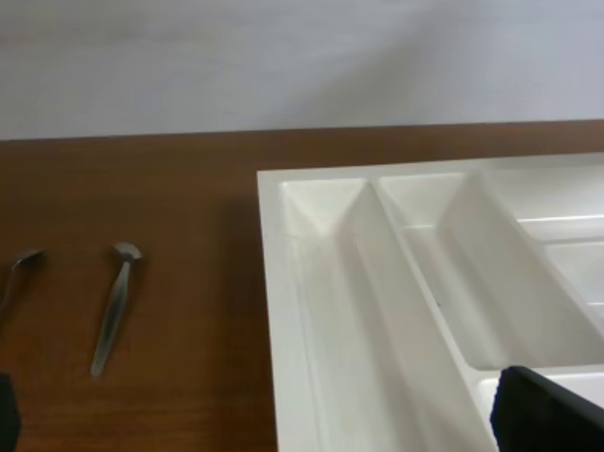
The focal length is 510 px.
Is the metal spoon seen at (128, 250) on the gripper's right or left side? left
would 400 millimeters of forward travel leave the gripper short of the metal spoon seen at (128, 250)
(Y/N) N
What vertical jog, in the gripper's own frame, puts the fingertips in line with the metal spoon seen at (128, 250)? down by 135 millimeters
